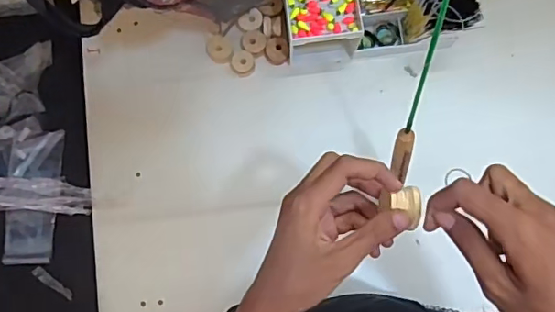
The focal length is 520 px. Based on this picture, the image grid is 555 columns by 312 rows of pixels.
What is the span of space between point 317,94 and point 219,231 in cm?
23.0

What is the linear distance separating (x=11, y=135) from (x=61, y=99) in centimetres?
8.0

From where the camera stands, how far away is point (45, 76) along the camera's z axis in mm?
700

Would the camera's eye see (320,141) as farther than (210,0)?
Yes

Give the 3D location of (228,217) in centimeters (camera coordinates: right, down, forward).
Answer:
(-6.7, 8.4, 70.1)

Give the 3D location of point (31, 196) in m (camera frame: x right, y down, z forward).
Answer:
(-0.321, 0.053, 0.674)

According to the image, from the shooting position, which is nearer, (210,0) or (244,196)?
(210,0)

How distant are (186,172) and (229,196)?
6.7cm

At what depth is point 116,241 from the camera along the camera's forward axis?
683 millimetres

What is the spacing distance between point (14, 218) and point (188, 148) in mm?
241

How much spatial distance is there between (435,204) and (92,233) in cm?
48.3

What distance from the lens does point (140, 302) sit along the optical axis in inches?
26.34

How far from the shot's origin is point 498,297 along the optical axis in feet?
1.051

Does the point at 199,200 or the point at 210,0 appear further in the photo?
the point at 199,200

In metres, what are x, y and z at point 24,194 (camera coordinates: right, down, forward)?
(-0.329, 0.049, 0.671)

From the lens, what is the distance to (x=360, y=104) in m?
0.709

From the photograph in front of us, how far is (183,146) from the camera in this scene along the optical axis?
2.302ft

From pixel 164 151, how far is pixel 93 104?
0.395 ft

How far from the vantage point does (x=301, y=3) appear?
642mm

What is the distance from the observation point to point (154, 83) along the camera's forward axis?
71.5 centimetres

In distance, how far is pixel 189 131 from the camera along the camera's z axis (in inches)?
27.67
